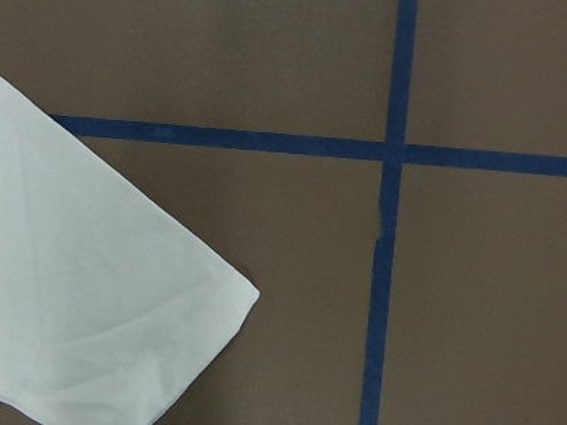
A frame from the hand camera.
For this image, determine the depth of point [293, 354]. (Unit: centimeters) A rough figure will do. About 33 cm.
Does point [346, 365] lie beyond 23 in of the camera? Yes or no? No.
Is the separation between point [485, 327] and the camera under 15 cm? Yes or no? No.
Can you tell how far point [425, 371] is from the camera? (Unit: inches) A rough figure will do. About 13 in.
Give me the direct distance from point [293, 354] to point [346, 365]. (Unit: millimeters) About 28 mm.
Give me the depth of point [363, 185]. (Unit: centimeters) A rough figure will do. About 34 cm.
